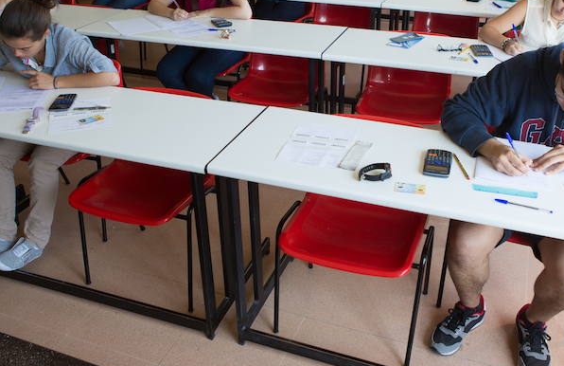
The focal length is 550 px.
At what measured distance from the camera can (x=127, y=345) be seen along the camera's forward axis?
2085mm

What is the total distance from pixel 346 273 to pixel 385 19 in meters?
4.14

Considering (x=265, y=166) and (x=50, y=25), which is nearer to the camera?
(x=265, y=166)

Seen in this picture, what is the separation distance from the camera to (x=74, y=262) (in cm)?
252

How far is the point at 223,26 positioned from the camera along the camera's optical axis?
3.12 meters

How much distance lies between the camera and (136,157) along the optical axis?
177 cm

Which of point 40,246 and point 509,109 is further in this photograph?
point 40,246

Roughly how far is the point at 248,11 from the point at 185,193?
1.58 metres

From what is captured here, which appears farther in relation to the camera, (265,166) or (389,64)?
(389,64)

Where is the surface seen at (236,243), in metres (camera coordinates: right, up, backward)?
(-0.16, -0.21, -1.91)

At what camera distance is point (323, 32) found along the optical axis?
298 cm

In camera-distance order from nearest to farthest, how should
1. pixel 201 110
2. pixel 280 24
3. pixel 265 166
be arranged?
1. pixel 265 166
2. pixel 201 110
3. pixel 280 24

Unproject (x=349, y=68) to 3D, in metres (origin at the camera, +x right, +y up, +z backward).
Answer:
(0.58, 0.98, -4.63)

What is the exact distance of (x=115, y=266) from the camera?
2.48 meters

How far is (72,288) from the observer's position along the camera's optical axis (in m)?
2.28

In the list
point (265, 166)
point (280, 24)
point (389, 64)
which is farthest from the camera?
point (280, 24)

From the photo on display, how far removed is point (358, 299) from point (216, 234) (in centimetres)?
76

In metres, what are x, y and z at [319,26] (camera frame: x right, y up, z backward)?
(0.22, 0.91, -3.12)

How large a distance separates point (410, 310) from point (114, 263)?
1.30 metres

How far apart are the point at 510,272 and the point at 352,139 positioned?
1.08 m

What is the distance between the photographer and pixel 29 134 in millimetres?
1926

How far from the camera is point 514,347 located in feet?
6.61

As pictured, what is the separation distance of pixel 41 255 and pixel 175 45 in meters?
1.57
